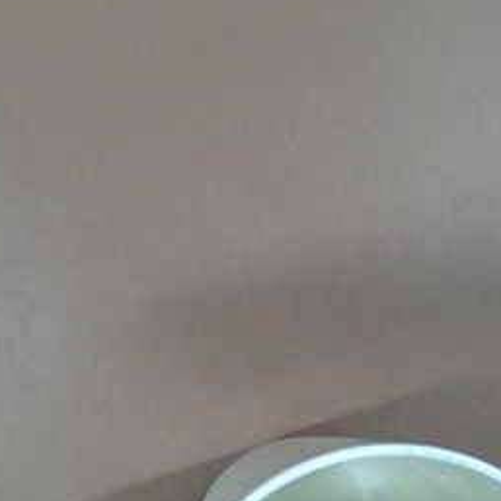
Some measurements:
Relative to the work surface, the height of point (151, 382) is 0.0 centimeters.
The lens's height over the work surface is 20.3 centimeters.
